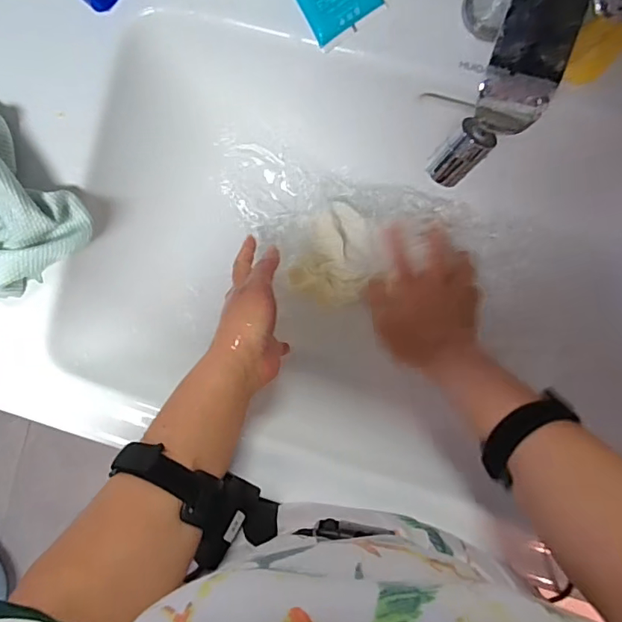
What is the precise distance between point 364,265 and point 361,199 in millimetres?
70

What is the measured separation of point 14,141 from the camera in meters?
0.414

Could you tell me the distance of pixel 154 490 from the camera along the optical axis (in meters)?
0.320

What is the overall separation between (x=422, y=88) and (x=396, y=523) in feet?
1.199

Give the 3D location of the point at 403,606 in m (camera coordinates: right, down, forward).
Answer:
(0.034, 0.112, 0.192)

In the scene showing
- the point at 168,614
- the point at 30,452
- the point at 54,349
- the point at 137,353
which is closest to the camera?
the point at 168,614

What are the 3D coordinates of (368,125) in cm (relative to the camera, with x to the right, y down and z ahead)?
(5.6, -19.1, 52.6)

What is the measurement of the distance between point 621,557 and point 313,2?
437 mm

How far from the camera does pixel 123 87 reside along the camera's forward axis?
438mm

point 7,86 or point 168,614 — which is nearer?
point 168,614

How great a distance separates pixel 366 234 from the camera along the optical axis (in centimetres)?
53.4

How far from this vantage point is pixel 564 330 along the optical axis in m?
0.538

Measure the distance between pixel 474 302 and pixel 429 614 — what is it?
14.06 inches

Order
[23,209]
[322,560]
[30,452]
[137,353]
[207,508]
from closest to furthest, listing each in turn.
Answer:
[322,560], [207,508], [23,209], [137,353], [30,452]

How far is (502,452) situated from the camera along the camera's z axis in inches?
15.38

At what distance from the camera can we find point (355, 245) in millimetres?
536

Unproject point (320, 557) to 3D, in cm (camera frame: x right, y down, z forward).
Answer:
(0.3, 12.2, 24.6)

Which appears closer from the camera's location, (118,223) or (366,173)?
(118,223)

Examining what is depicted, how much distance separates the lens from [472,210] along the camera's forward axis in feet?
1.827

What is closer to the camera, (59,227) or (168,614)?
(168,614)

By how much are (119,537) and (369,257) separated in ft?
1.188

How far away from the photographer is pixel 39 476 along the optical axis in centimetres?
128.1

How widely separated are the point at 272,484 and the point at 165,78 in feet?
1.285
